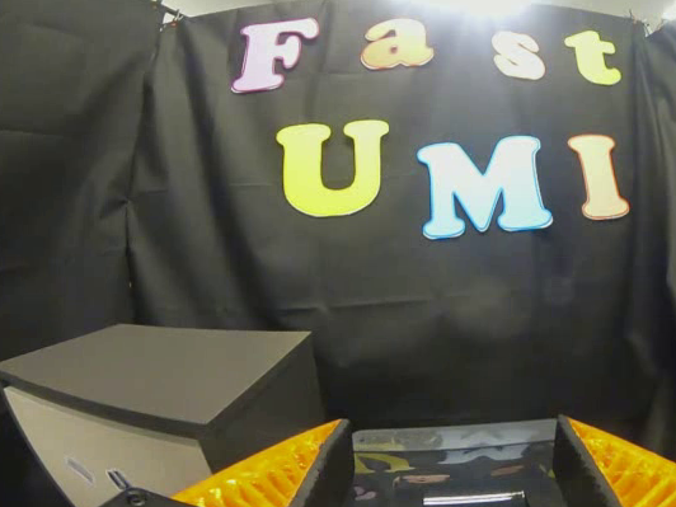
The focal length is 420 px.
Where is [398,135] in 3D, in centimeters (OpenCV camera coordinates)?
(16.0, -39.4, 115.9)

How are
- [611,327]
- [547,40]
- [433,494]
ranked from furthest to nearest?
1. [547,40]
2. [611,327]
3. [433,494]

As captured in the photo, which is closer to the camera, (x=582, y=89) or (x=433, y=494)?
(x=433, y=494)

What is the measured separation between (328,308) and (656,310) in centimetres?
94.2

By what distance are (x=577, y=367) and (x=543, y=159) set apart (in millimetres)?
709

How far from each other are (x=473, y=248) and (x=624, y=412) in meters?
0.777

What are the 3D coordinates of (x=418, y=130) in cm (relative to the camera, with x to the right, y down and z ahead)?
(21.8, -41.2, 114.8)

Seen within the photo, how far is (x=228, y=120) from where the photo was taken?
117.6 cm

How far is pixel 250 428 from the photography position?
0.369 metres

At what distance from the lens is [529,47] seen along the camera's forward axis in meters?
1.117

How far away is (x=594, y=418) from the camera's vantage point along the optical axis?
98.3 centimetres

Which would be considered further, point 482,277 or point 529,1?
point 529,1

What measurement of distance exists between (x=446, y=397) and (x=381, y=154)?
31.44 inches

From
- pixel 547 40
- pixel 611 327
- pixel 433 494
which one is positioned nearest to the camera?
pixel 433 494

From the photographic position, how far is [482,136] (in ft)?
3.604

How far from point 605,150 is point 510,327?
2.232ft

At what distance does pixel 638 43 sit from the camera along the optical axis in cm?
103.7

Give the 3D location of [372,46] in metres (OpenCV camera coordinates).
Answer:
(0.066, -0.772, 1.209)

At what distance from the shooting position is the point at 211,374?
42.2 centimetres

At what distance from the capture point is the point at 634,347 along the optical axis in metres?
0.967

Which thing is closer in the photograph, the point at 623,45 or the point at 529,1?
the point at 623,45

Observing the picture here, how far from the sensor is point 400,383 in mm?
1062

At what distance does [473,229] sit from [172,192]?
858mm
